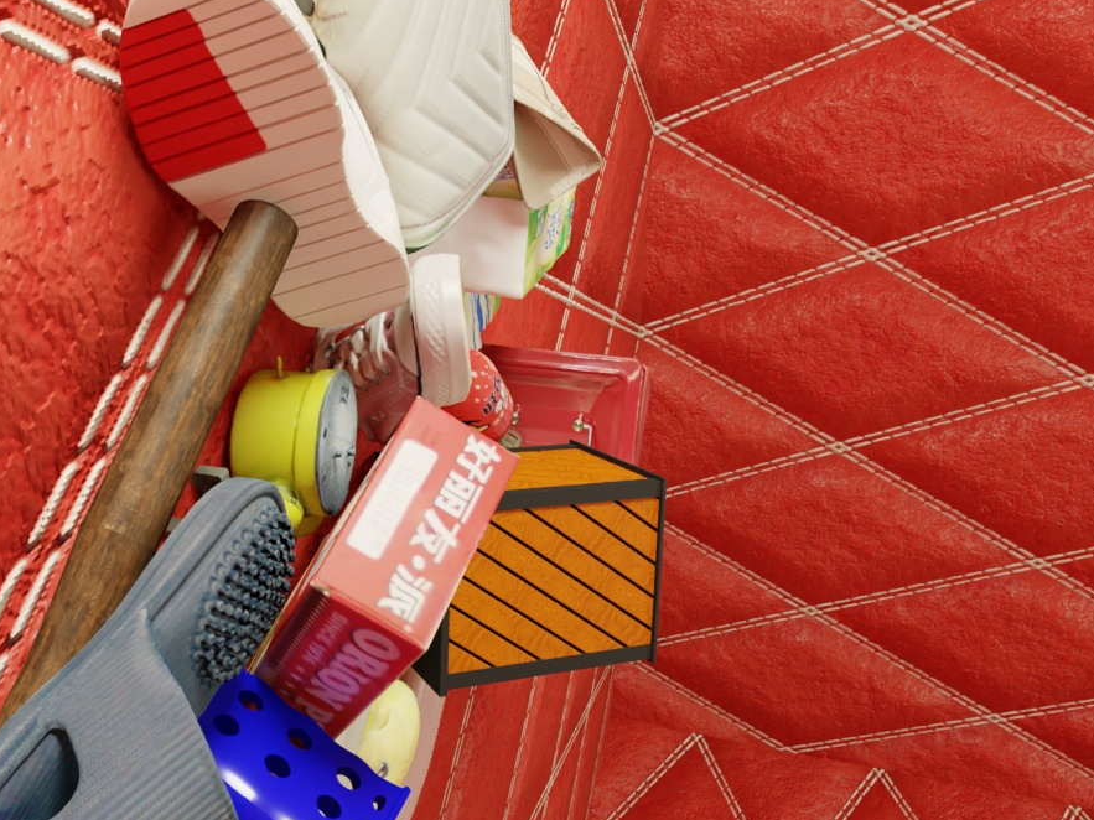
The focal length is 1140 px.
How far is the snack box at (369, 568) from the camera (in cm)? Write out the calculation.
Opposite edges: (478, 432), (302, 713)
True size ≈ 17.3 cm
Size in the image = √((478 - 302)² + (713 - 432)²) = 332 px
Distance = focal length × true size / size in the image = 1140 × 17.3 / 332 = 59.4 cm
